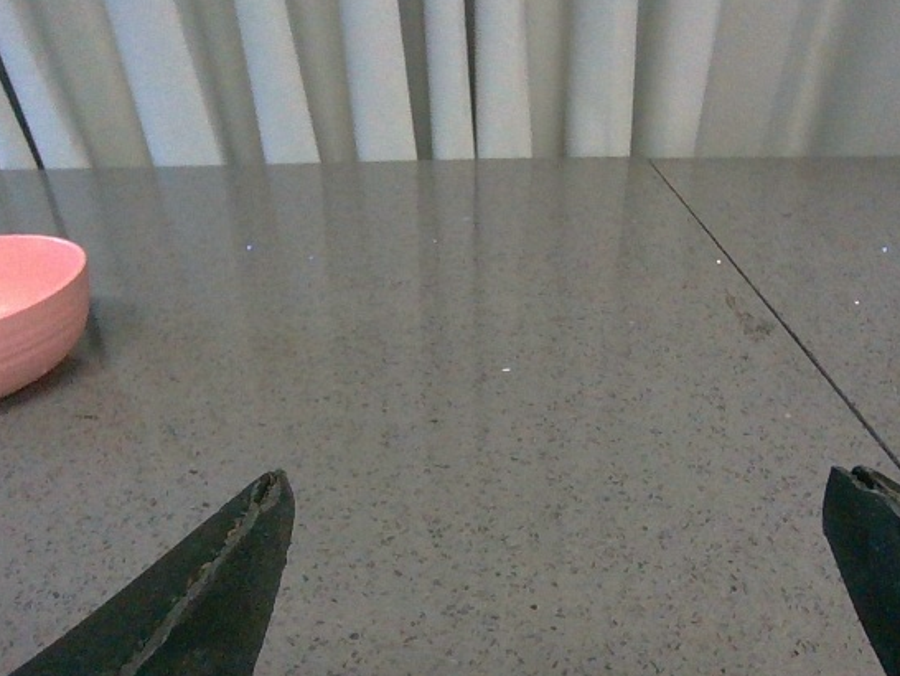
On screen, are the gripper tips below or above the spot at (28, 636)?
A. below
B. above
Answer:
B.
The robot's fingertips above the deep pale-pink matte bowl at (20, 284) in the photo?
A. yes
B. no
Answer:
B.
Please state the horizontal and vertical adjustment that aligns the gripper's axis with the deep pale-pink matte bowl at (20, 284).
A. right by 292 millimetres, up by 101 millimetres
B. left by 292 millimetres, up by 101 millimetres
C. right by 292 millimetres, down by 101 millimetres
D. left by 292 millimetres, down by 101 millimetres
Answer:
D.
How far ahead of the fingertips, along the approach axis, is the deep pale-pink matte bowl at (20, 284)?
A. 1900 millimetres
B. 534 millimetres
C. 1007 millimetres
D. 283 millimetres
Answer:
D.
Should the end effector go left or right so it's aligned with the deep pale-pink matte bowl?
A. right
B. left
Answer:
B.
